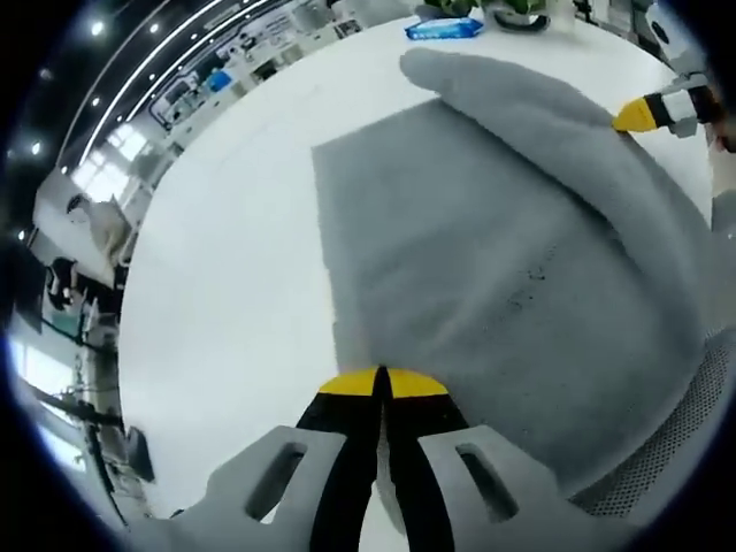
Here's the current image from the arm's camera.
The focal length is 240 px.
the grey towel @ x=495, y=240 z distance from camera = 13.4 centimetres
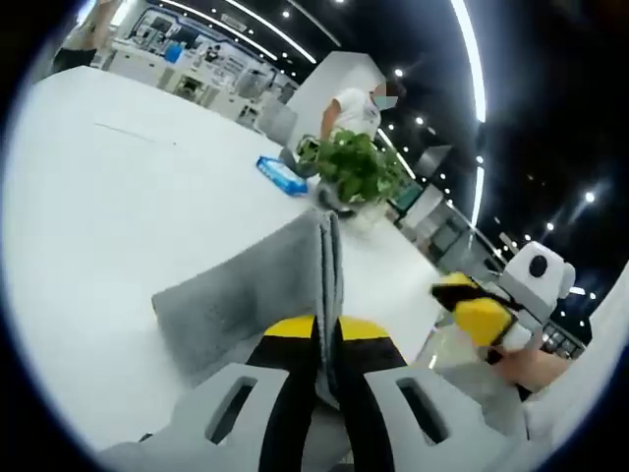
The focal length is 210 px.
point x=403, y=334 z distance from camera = 40.3 centimetres
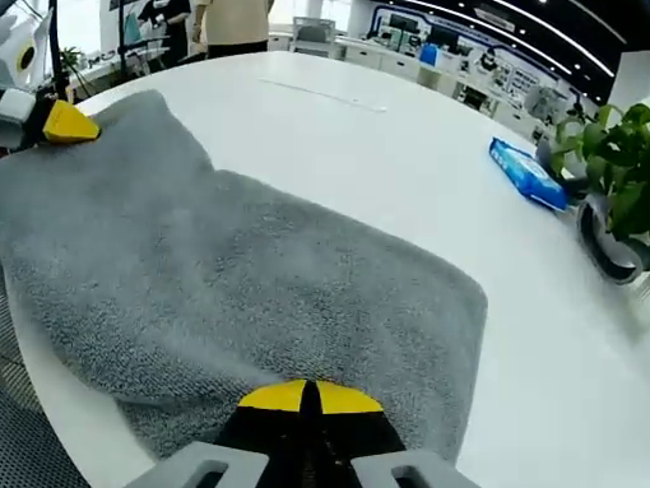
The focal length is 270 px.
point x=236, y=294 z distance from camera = 13.9 centimetres
